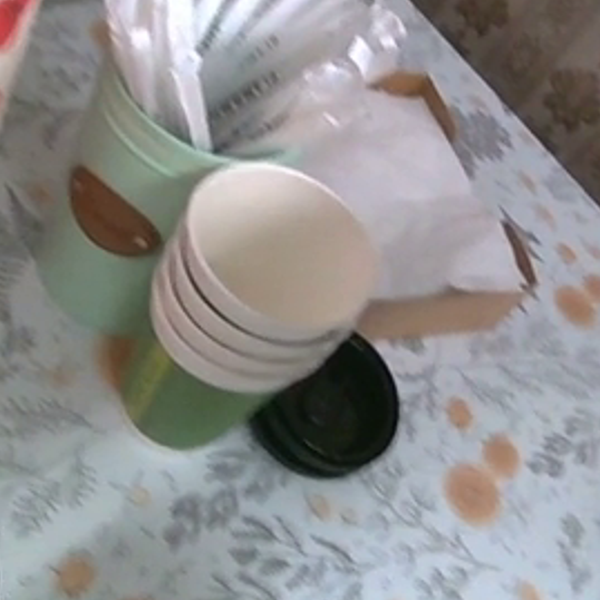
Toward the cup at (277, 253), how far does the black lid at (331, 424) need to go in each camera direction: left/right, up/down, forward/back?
2.1 cm left, 10.2 cm up, 6.9 cm back

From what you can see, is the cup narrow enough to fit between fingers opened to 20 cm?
Yes

